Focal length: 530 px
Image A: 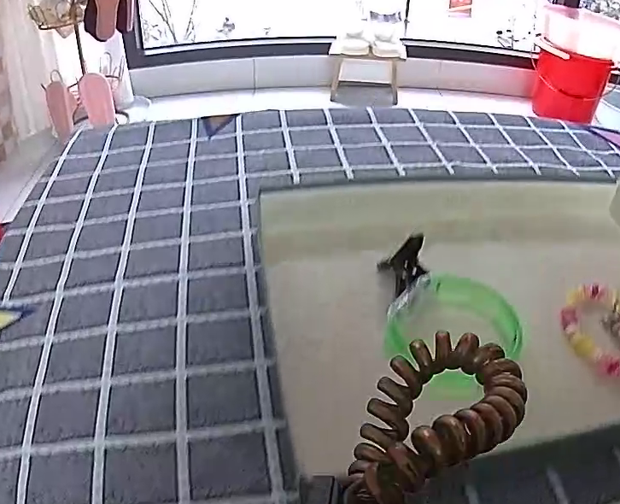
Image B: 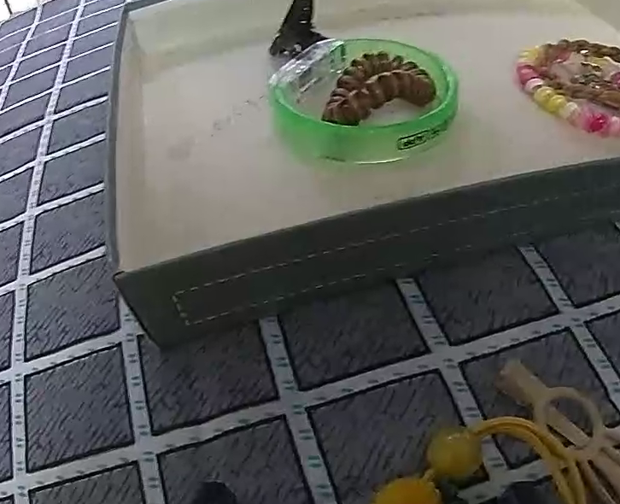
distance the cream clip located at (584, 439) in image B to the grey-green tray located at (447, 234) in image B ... 6.8cm
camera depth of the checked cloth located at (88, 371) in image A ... 27.0cm
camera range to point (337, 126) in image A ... 49.3cm
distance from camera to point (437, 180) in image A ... 35.8cm
